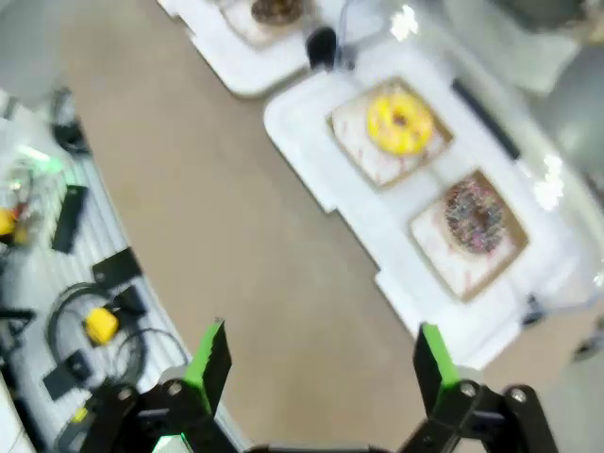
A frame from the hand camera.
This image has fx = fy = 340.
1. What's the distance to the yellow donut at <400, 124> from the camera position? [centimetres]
44.7cm.
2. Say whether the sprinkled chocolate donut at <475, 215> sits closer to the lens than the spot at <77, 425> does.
Yes.
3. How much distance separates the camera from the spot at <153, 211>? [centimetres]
46.8cm.
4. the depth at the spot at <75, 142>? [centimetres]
64.7cm.
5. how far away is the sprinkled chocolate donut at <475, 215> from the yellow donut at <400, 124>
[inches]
6.3in.
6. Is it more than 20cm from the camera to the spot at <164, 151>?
Yes.
